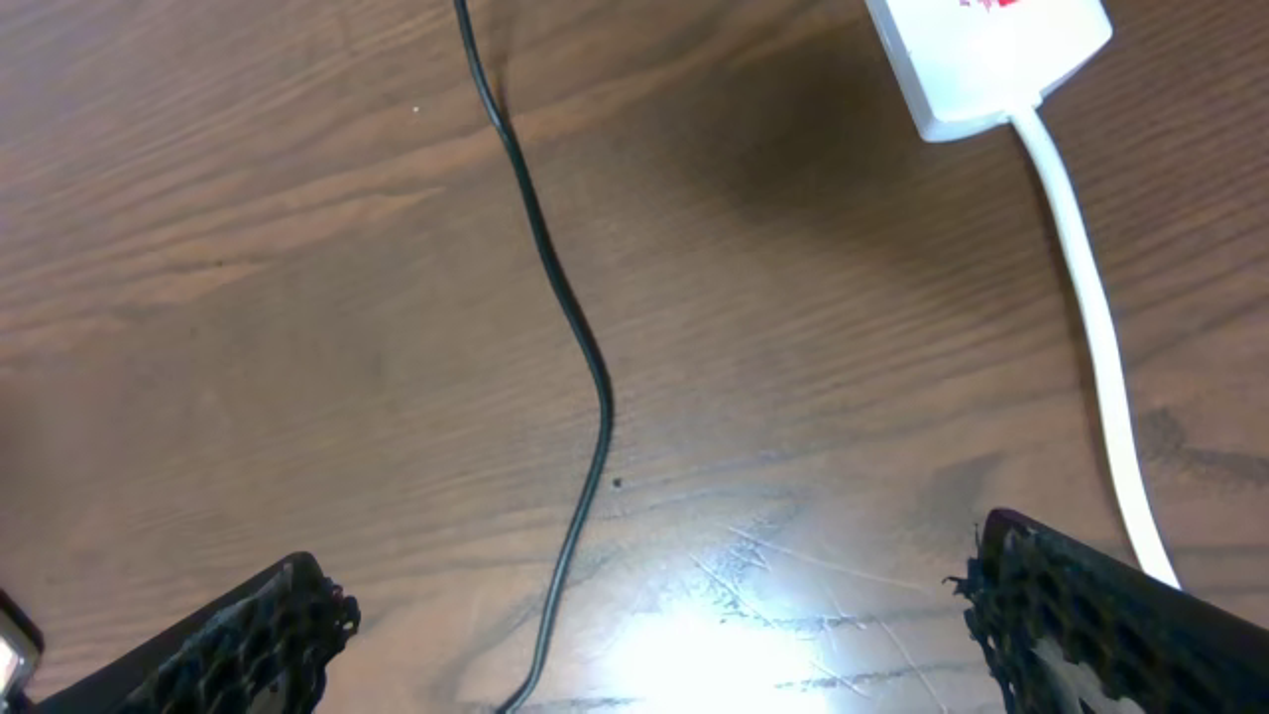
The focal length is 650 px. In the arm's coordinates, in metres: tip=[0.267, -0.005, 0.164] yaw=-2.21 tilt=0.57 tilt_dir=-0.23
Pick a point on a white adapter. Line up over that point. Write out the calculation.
White adapter: at (984, 52)
Where the gripper would land: (732, 477)
Gap right in the picture ~ 0.090 m
Gap up in the picture ~ 0.150 m
Picture right, in the arm's axes = (cos(yaw), sin(yaw)) = (cos(-2.21), sin(-2.21)) = (-0.597, -0.803)
Picture up, in the arm's axes = (-sin(yaw), cos(yaw)) = (0.803, -0.597)
Move = gap right * picture right + gap up * picture up = 0.090 * (-0.597, -0.803) + 0.150 * (0.803, -0.597) = (0.067, -0.162) m
Target = tip + move = (0.267, -0.005) + (0.067, -0.162) = (0.334, -0.167) m
Length of the move = sqrt(0.067**2 + (-0.162)**2) = 0.175 m
Lined up before the move (within 0.02 m)? 0.175 >= 0.02, so no
